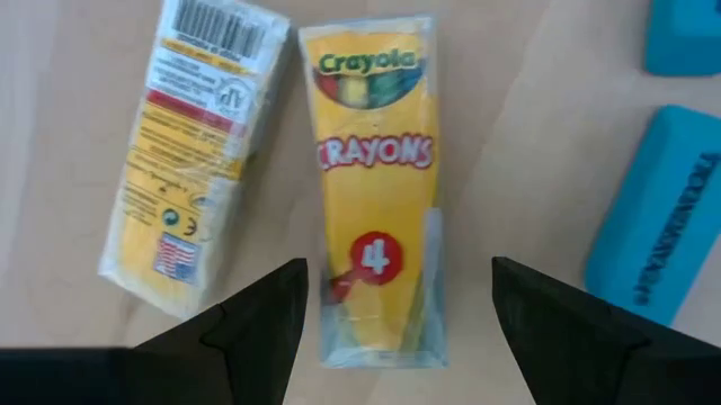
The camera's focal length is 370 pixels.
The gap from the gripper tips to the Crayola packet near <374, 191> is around 3 cm.
